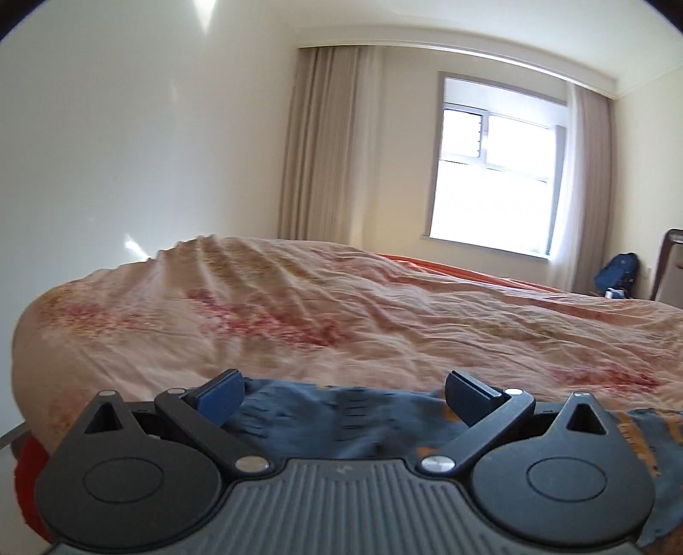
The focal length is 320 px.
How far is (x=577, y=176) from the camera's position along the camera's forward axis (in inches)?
86.18

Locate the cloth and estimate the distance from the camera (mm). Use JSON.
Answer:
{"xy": [342, 419], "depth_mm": 233}

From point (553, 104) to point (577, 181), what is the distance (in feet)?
2.95

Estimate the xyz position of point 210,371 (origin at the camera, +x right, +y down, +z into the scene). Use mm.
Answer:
(-146, 82, 317)

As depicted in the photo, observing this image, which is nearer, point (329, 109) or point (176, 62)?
point (176, 62)

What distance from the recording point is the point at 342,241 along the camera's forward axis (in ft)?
9.13

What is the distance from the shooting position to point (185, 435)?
2.69 inches

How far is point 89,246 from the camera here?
1.00 metres

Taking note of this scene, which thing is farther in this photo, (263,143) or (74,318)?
(263,143)

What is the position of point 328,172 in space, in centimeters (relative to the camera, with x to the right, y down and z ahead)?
(-14.7, -110.0, 268.7)

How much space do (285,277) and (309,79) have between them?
2833 millimetres

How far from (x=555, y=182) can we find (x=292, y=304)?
356.9 cm

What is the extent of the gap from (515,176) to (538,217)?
539mm

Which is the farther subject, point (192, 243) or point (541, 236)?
point (541, 236)

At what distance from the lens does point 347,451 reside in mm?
206

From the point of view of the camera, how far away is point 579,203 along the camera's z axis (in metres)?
2.23

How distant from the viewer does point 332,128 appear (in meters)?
2.58

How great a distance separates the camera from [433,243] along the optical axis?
110.11 inches
